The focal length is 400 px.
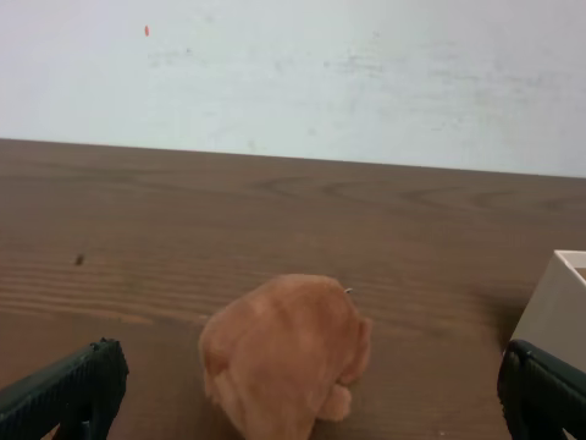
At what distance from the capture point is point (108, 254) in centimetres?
38.9

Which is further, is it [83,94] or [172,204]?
[83,94]

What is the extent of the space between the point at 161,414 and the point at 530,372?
0.24 m

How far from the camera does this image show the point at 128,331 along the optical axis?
0.31 meters

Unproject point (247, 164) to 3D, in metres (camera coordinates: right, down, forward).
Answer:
(-0.066, -0.081, 0.579)

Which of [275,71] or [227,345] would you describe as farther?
[275,71]

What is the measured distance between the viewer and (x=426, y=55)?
51.5 centimetres

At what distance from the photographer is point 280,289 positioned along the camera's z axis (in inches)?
9.36

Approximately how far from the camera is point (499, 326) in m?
0.33

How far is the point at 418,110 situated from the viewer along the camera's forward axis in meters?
0.55

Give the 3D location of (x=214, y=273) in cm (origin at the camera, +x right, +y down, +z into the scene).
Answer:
(-7.3, 5.0, 37.3)

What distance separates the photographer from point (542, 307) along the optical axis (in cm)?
26.4

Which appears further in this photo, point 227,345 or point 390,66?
point 390,66

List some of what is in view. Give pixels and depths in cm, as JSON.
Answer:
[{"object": "plush toy", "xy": [285, 355], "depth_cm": 21.2}]

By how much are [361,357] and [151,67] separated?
480 mm

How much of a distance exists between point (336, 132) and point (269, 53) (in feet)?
0.47

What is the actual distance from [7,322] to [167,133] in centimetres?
35.3

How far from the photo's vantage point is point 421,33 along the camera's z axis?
1.647ft
